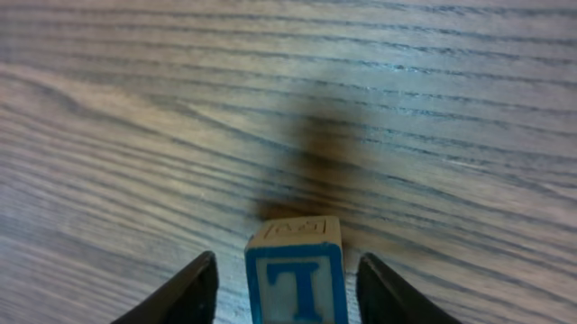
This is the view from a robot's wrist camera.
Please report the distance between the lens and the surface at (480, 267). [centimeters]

10.9 centimeters.

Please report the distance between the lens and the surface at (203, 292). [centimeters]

8.0 centimeters.

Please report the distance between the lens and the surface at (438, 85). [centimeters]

10.6 centimeters.

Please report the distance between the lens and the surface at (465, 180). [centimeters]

10.7 centimeters.

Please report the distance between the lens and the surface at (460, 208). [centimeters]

10.8 centimeters.

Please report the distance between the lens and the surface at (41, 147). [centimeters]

13.4 centimeters.

